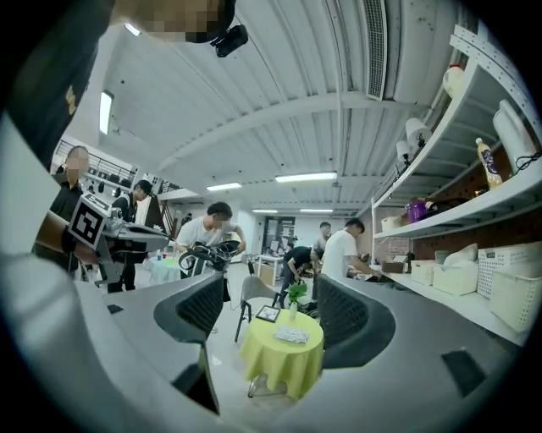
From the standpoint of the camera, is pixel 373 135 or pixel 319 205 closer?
pixel 373 135

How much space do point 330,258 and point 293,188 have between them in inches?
126.49

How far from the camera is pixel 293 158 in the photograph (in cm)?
260.8

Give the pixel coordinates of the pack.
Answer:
[293, 335]

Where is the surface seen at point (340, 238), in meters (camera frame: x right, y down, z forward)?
(0.760, 0.284, 1.301)

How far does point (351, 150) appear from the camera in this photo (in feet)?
6.651

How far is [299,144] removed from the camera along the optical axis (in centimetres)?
215.2

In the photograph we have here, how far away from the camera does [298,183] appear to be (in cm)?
384.0

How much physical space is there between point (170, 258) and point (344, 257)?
2.514 metres

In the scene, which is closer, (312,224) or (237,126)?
(237,126)

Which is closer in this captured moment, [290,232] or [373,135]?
[373,135]

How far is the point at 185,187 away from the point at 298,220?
4.926 metres

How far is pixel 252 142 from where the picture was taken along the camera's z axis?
2240 millimetres

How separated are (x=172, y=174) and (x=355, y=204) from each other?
7.072 m

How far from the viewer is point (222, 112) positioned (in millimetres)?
1568

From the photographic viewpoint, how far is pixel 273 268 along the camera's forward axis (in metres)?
3.583

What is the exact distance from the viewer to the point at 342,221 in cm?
516.7

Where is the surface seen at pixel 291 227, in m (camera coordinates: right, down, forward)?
(0.843, 0.609, 5.259)
